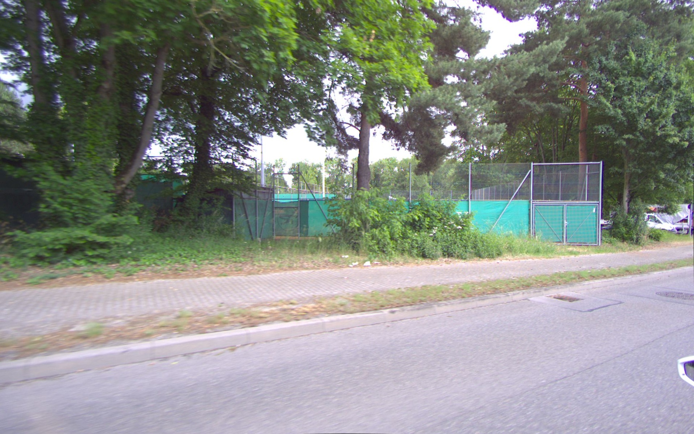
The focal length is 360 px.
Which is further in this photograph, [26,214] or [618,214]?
[618,214]

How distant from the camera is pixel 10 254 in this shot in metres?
6.87

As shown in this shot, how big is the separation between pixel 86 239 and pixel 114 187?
5.63 feet

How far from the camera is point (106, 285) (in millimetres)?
6063

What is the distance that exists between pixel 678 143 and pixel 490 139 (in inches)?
451

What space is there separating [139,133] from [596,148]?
2627 cm

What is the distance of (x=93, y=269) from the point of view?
22.1ft

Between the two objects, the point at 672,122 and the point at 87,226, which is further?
the point at 672,122

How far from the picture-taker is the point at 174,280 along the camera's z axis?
21.7 ft

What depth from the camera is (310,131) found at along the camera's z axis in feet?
24.3

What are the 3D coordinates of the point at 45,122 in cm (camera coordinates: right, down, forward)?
(-667, -204, 780)

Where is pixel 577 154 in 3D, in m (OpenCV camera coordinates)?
(14.16, -3.88, 22.11)

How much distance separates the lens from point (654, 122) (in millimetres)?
16180

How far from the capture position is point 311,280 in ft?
22.8

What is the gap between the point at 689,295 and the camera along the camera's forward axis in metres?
7.33

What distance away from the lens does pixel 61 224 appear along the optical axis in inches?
307

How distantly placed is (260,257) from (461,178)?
5549 centimetres

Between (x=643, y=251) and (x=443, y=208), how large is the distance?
10.00 metres

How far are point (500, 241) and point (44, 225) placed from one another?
1303 centimetres

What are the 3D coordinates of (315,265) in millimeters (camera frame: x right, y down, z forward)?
(-816, 1045, 8517)

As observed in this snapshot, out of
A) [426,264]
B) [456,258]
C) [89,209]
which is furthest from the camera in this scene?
[456,258]

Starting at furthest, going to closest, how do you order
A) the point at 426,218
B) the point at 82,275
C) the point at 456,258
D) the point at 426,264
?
the point at 426,218 → the point at 456,258 → the point at 426,264 → the point at 82,275
